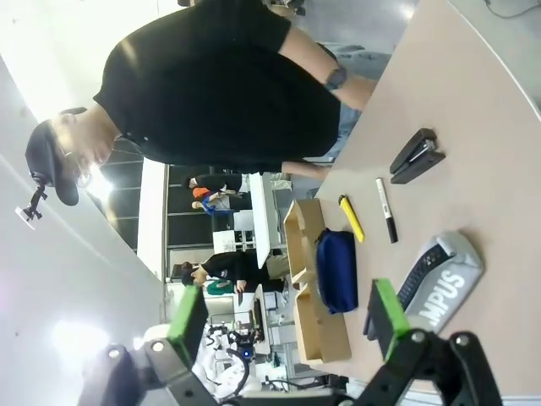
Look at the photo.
Tell me if the spot at [363, 166] is farther away than the spot at [155, 211].
[1] No [2] Yes
1
Tell me if the spot at [185, 255] is farther away than the spot at [357, 192].
[1] No [2] Yes
2
Tell me if the spot at [408, 117] is farther away than the navy case near [336, 270].
[1] Yes [2] No
2
camera to the spot at [367, 355] distance pls
[1] 113.6 centimeters [2] 67.0 centimeters
2
In this image, is the spot at [352, 289] over 31 centimeters away from the camera?
[1] No [2] Yes
2
Quick check: how far is the spot at [367, 355] from the navy case near [336, 270]?
[1] 23.5 centimeters [2] 40.8 centimeters
1
Using depth, how far is the spot at [185, 255] from the spot at [363, 166]?
[1] 348.0 centimeters [2] 530.4 centimeters
2
